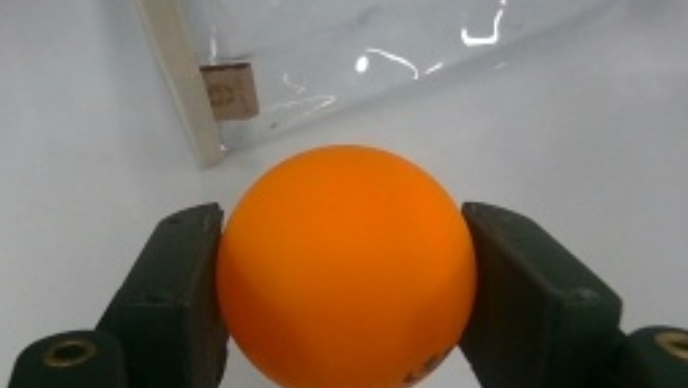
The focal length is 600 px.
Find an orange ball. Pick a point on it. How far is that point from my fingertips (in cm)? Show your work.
Where the fingertips would meet: at (346, 299), depth ≈ 11.2 cm
Orange ball: at (345, 266), depth ≈ 8.7 cm
Forward = object depth - fingertip depth = 8.7 - 11.2 = -2.5 cm
Right of the fingertips ≈ -0.2 cm
Down from the fingertips ≈ -0.6 cm
Distance = √(forward² + right² + down²) = √((-2.5)² + (-0.2)² + (-0.6)²) = 2.6 cm
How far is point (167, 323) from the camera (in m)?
0.076
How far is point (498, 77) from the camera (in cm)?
24.5
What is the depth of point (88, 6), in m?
0.281
